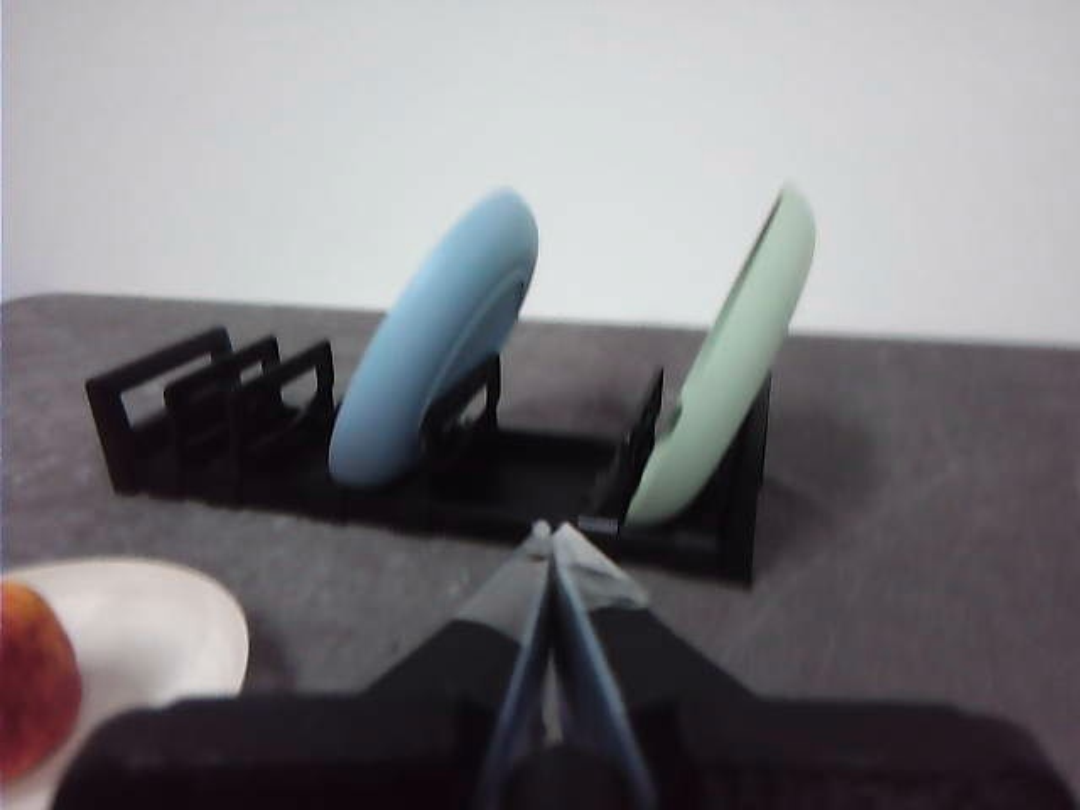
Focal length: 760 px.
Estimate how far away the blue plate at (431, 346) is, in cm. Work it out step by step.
Real size ≈ 17.7 cm
Edge pixels: (338, 480), (530, 210)
Size in pixels = √((530 − 338)² + (480 − 210)²) = 331 px
Distance = focal length × real size ÷ size in pixels = 760 × 17.7 ÷ 331 = 40.6 cm
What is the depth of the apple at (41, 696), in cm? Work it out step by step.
Real size ≈ 6.2 cm
Edge pixels: (41, 594), (41, 763)
Size in pixels = 763 − 594 = 169 px
Distance = focal length × real size ÷ size in pixels = 760 × 6.2 ÷ 169 = 27.9 cm
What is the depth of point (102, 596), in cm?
36.9
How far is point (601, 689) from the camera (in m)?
0.085
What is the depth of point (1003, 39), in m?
0.618
